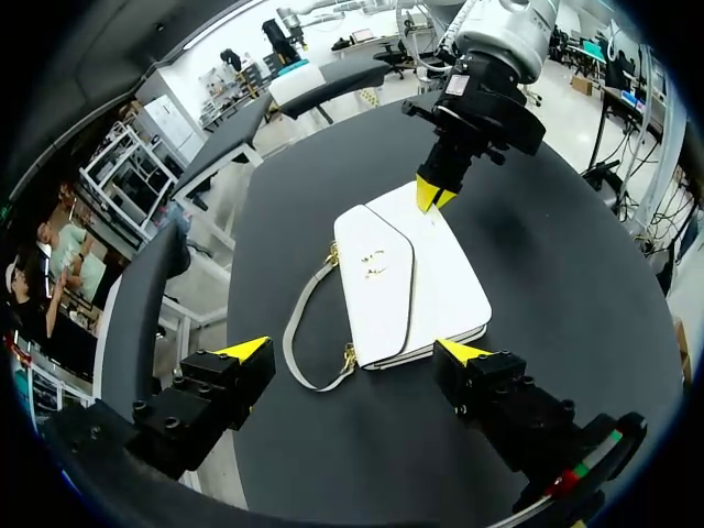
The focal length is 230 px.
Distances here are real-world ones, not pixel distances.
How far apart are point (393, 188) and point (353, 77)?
45.43 inches

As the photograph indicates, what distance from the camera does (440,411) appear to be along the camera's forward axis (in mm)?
195

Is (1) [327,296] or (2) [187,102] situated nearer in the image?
(1) [327,296]

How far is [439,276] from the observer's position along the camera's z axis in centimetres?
21.5

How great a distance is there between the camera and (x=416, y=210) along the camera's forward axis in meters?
0.27

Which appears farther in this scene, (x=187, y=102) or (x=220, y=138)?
(x=187, y=102)

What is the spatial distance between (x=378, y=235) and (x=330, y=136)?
0.47 meters

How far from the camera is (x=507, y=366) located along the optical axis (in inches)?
2.54

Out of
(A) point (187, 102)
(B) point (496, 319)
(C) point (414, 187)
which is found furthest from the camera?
(A) point (187, 102)

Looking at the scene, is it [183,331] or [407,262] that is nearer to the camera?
[407,262]

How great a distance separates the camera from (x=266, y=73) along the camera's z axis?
10.244 ft

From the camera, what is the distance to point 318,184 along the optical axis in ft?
1.56

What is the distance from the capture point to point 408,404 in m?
0.21

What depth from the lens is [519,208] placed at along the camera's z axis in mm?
277

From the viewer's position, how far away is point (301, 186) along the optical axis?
0.50 m

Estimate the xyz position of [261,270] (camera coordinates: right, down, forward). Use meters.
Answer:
(-0.165, 0.015, 0.403)

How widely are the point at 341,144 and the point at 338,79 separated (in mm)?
924

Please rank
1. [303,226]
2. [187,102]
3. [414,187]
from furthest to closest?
[187,102]
[303,226]
[414,187]

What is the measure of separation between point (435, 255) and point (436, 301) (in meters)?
0.05

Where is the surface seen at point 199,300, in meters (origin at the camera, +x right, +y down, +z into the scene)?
(-1.347, 0.345, 1.732)

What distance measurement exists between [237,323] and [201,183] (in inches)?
53.22

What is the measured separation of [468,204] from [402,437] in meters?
0.33

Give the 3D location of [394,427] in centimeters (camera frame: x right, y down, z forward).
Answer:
(4.6, 17.9, 20.3)
